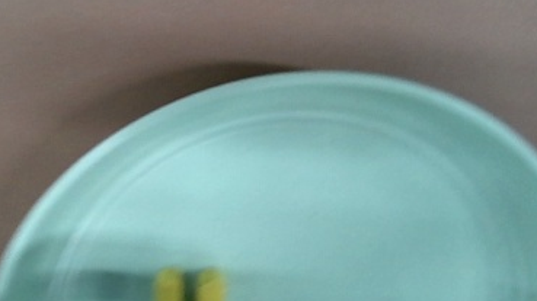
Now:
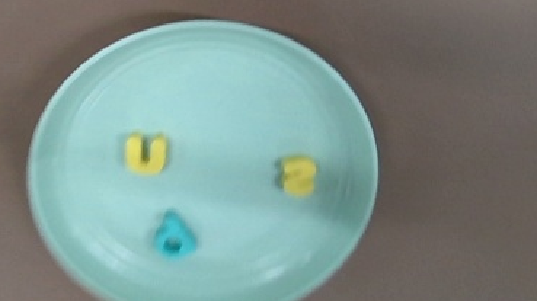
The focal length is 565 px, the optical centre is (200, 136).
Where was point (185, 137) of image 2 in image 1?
[255, 272]
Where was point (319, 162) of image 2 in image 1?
[474, 300]
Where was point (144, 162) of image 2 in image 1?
out of view
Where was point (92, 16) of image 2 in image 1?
[94, 76]
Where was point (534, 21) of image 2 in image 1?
out of view
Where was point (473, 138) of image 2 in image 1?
out of view
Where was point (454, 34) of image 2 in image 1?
out of view
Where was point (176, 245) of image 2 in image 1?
out of view
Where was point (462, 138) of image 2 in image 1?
out of view
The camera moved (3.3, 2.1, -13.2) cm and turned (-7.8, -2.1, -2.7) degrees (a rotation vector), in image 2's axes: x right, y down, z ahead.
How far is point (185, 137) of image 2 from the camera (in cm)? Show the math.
Match in image 1: (255, 272)
Lens distortion: small
Without the rotation = (255, 272) rotated by (7.8, 2.1, 2.7) degrees = (270, 196)
Shift in x = 270 - 185 = 85 px
Pixels from centre = 270 - 200 = 70 px
Depth = (focal length × move right - pixels from centre × move ahead) / shift = (565 × 3.3 - 70 × (-13.2)) / 85 = (1864.5 - (-924)) / 85 = 2788.5 / 85 = 32.8 cm
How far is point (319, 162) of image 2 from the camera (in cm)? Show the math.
Match in image 1: (474, 300)
Lens distortion: small
Without the rotation = (474, 300) rotated by (7.8, 2.1, 2.7) degrees = (485, 234)
Shift in x = 485 - 319 = 166 px
Pixels from centre = 485 - 200 = 285 px
Depth = (focal length × move right - pixels from centre × move ahead) / shift = (565 × 3.3 - 285 × (-13.2)) / 166 = (1864.5 - (-3762)) / 166 = 5626.5 / 166 = 33.9 cm
